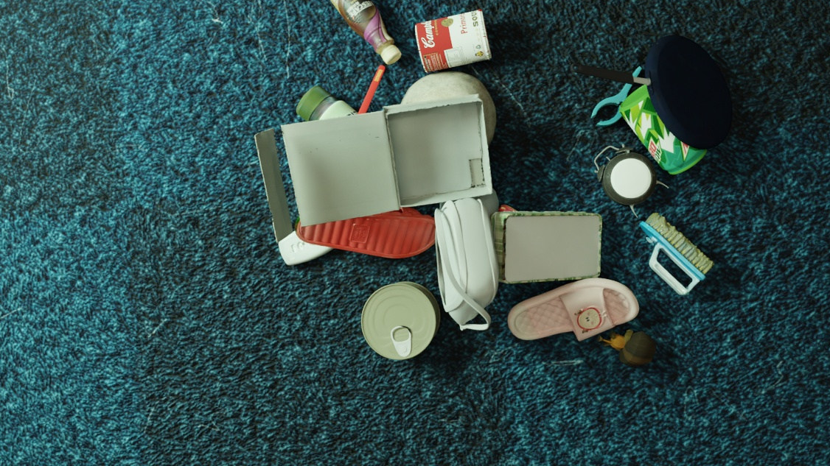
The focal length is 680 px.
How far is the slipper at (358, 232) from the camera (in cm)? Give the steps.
Opposite edges: (299, 238), (434, 221)
Actual span across the line of sight ≈ 23.5 cm
Span in the image = √((434 - 299)² + (238 - 221)²) = 136 px
Depth = focal length · actual span / span in the image = 680 · 23.5 / 136 = 117.5 cm
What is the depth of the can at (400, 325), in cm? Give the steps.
Opposite edges: (360, 320), (440, 320)
Actual span across the line of sight ≈ 13.8 cm
Span in the image = 440 - 360 = 80 px
Depth = focal length · actual span / span in the image = 680 · 13.8 / 80 = 117.3 cm
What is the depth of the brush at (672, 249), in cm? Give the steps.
Opposite edges: (640, 222), (702, 280)
Actual span across the line of sight ≈ 14.3 cm
Span in the image = √((702 - 640)² + (280 - 222)²) = 85 px
Depth = focal length · actual span / span in the image = 680 · 14.3 / 85 = 114.4 cm
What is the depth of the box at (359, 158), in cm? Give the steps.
Opposite edges: (262, 177), (486, 128)
Actual span across the line of sight ≈ 36.5 cm
Span in the image = √((486 - 262)² + (177 - 128)²) = 229 px
Depth = focal length · actual span / span in the image = 680 · 36.5 / 229 = 108.4 cm
